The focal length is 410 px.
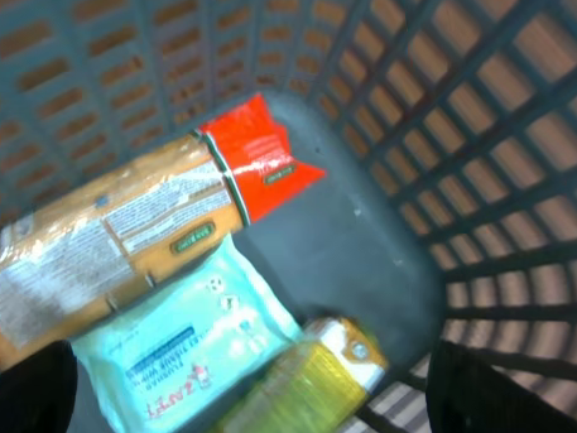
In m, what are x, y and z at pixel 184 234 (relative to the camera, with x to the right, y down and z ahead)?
(-0.068, 0.012, 0.265)

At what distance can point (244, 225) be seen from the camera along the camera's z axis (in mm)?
290

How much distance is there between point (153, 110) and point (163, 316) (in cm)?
13.1

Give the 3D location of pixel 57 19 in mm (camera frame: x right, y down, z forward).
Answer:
(-95, -81, 159)

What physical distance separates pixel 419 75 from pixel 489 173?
0.065 metres

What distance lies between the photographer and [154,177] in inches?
9.80

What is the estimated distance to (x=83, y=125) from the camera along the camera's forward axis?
220 millimetres

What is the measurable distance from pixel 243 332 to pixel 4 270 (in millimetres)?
148

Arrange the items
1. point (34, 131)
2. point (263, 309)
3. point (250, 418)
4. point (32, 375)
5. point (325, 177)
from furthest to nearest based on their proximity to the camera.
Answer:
point (325, 177) > point (263, 309) > point (250, 418) > point (34, 131) > point (32, 375)

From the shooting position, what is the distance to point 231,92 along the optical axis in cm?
29.0

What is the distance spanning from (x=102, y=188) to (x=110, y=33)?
0.098 m

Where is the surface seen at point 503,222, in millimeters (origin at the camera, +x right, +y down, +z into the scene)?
(118, 4, 241)

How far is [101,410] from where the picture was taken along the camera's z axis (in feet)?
0.809

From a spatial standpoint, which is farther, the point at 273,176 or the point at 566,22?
the point at 273,176

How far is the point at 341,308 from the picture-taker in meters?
0.299

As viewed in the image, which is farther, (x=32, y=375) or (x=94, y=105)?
(x=94, y=105)

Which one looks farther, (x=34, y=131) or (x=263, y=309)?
(x=263, y=309)

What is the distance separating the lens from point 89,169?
25.4cm

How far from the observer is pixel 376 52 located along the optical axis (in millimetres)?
248

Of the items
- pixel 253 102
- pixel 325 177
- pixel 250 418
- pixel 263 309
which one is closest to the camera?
pixel 250 418

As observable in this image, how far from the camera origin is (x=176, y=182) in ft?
0.826

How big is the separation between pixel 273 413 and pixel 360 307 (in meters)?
0.106

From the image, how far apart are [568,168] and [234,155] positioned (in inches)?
6.95
